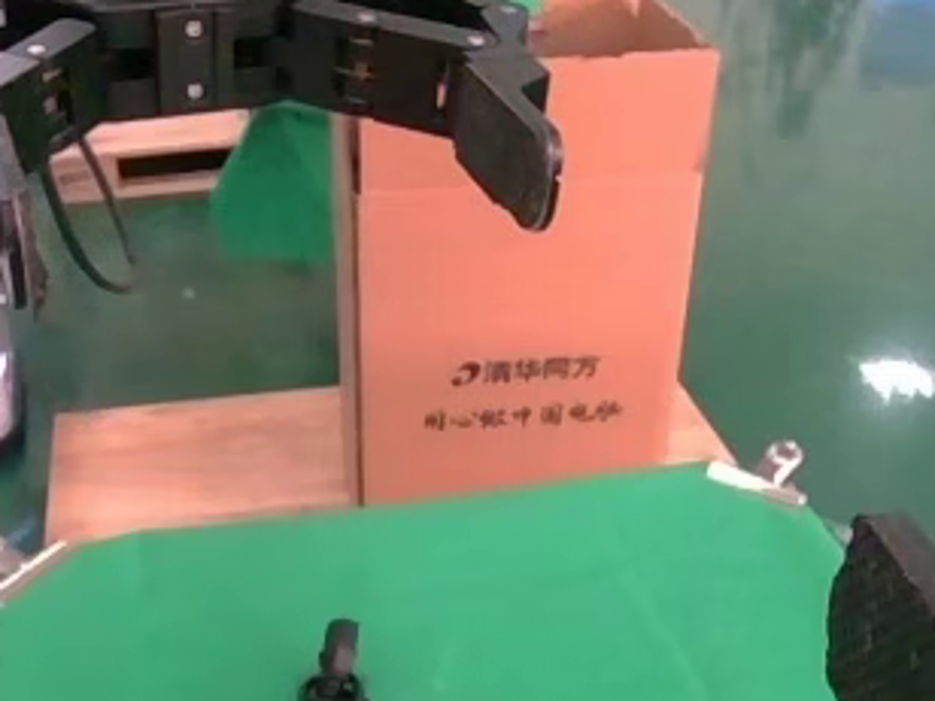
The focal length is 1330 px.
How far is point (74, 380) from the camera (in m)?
2.440
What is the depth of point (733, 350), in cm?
228.2
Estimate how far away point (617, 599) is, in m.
0.871
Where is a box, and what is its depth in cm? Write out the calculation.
Location: (508, 326)
Opposite edges: (345, 250), (694, 232)
Size in the image = sqrt((694 - 345)^2 + (250 - 232)^2) = 349 px
Physical size: about 40.2 cm
Depth = focal length * physical size / size in the image = 1330 * 40.2 / 349 = 153.2 cm
